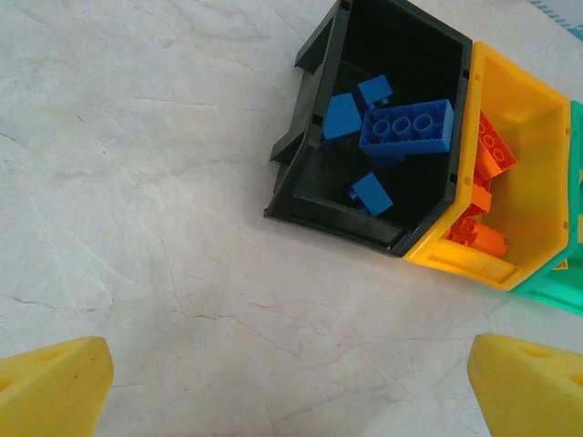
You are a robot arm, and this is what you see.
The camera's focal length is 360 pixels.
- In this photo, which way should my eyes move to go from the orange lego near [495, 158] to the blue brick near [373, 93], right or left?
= left
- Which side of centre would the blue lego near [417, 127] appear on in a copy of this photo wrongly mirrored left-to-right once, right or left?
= left
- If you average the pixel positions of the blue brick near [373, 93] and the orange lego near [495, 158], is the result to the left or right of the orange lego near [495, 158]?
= left
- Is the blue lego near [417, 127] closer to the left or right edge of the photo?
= right
